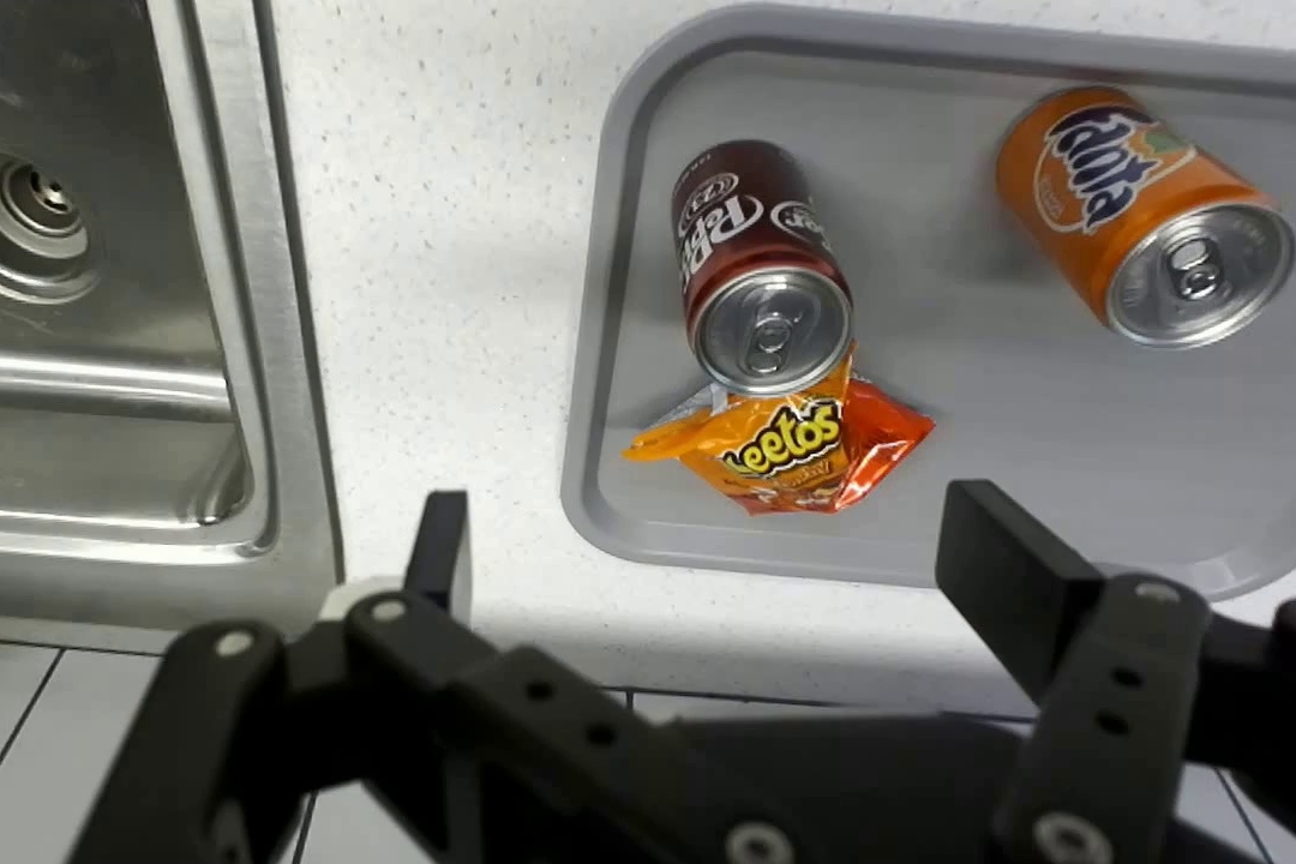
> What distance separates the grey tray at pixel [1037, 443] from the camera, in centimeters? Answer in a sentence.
The grey tray at pixel [1037, 443] appears at a camera distance of 45.6 cm.
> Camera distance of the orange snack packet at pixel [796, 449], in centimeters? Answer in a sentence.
From the lens, the orange snack packet at pixel [796, 449] is about 38.9 cm away.
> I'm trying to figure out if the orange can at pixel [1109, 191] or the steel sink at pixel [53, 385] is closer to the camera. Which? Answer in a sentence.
Between the orange can at pixel [1109, 191] and the steel sink at pixel [53, 385], the one closer to the camera is the orange can.
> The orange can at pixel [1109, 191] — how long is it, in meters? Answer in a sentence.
From one end to the other, the orange can at pixel [1109, 191] is roughly 0.113 m.
